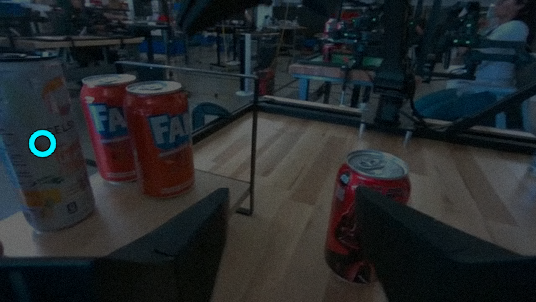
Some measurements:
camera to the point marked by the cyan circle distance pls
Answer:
0.221 m
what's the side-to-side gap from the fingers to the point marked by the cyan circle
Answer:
left: 0.198 m
